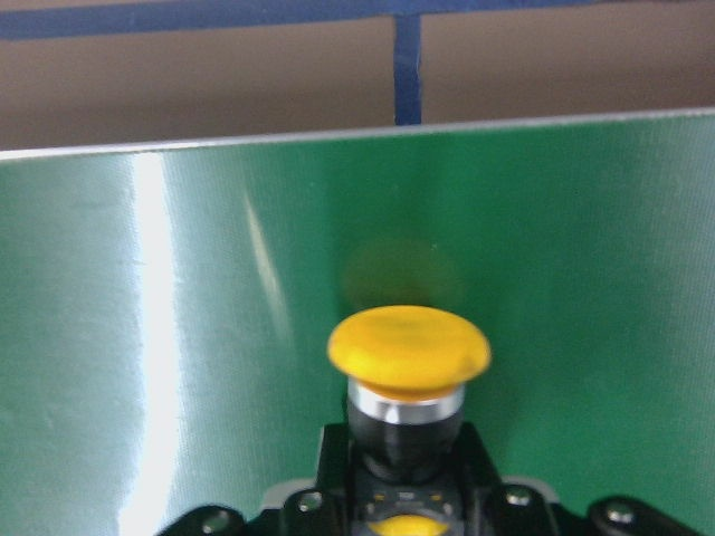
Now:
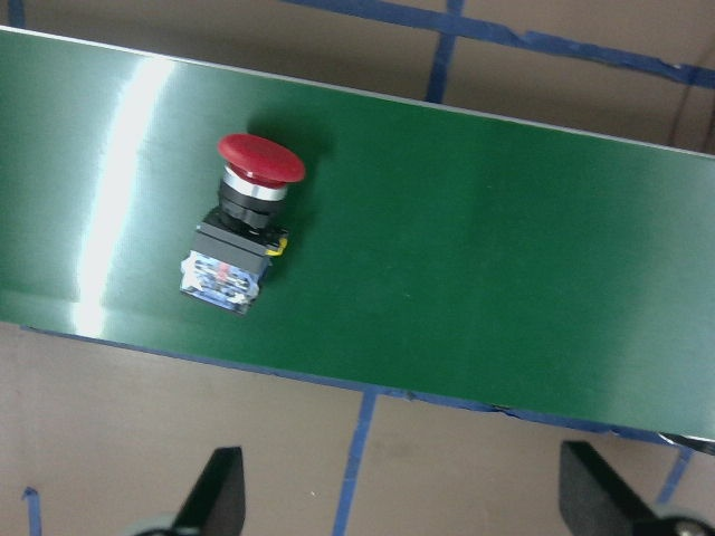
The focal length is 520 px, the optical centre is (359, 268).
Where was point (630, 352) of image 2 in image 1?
out of view
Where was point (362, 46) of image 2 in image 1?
[282, 67]
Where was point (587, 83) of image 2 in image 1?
[640, 37]
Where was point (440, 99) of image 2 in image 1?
[419, 117]
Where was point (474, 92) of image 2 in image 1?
[467, 93]
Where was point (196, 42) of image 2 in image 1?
[44, 123]
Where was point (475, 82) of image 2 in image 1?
[465, 78]
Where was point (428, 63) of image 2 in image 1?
[387, 67]
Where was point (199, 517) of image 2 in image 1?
on the gripper
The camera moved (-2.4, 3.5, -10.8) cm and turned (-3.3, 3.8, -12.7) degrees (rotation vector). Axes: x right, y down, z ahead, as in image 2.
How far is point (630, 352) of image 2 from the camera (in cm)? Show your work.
In image 1: out of view, so can't triangulate
Depth ≈ 27.4 cm
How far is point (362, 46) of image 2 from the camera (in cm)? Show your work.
In image 1: (282, 67)
Lens distortion: small
Without the rotation = (282, 67) rotated by (3.3, -3.8, 12.7) degrees = (296, 13)
Parallax in x = 296 − 362 = -66 px
Pixels from centre = 296 − 359 = -63 px
Depth = (focal length × move right − pixels from centre × move ahead) ÷ parallax = (520 × (-2.4) − (-63) × (-10.8)) ÷ (-66) = (-1248 − 680.4) ÷ (-66) = -1928.4 ÷ (-66) = 29.2 cm
